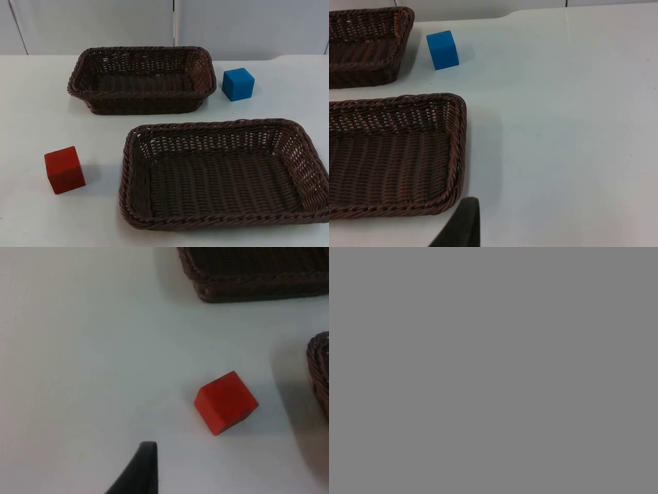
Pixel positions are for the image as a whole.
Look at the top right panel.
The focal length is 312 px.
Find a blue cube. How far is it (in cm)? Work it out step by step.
Position in the image: (442, 50)
Opposite edges: (430, 53), (455, 47)
Apparent size = sqrt((455 - 430)^2 + (53 - 47)^2) = 26 px
True size: about 4.9 cm
Distance = focal length * true size / apparent size = 312 * 4.9 / 26 = 58.8 cm
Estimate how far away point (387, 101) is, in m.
0.481
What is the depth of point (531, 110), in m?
0.528
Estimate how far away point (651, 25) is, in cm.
64.5
